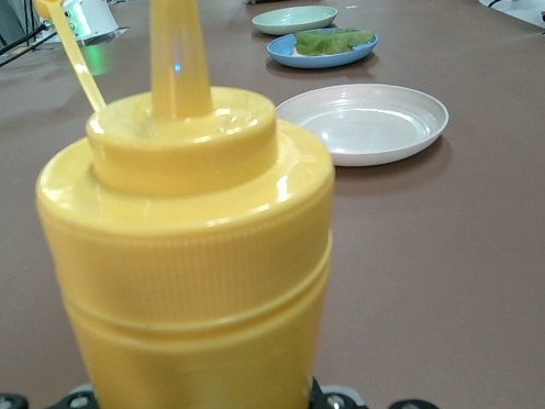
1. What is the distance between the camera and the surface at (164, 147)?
6.9 cm.
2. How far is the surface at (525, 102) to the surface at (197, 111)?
56.7 cm.
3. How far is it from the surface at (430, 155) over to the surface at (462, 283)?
18.5 cm.
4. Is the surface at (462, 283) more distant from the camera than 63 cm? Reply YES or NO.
NO.
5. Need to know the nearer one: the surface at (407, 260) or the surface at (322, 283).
The surface at (322, 283).
